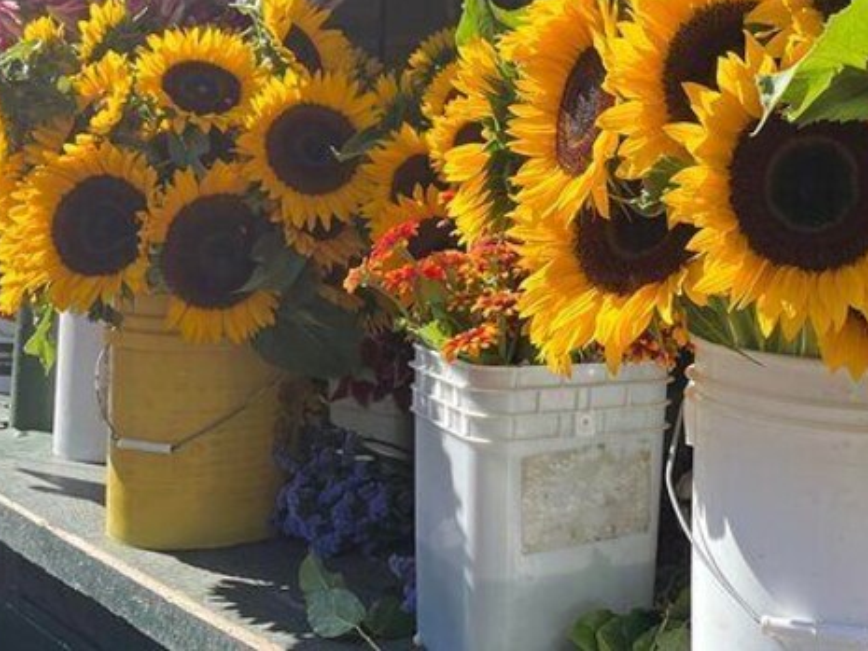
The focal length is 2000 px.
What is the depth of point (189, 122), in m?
2.72
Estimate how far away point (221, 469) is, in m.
2.66
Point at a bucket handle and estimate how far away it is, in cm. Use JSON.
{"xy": [827, 625], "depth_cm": 156.2}
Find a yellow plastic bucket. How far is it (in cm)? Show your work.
Location: (187, 437)
Edges: (161, 301), (208, 547)
Size in the image = √((208 − 161)² + (547 − 301)²) = 250 px
Physical size ≈ 33.2 cm
Depth = focal length × physical size / size in the image = 2000 × 33.2 / 250 = 265.6 cm
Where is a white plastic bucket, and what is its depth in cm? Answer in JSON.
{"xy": [839, 517], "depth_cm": 156.9}
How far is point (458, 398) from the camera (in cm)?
203.2
